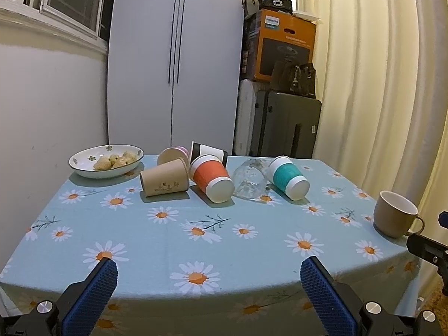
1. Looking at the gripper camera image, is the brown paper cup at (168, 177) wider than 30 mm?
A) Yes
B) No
A
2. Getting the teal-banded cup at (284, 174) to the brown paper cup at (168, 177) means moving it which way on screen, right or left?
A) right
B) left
B
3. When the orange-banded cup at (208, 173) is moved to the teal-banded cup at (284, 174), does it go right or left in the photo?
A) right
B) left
A
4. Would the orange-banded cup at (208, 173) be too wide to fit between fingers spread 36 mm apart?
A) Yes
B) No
A
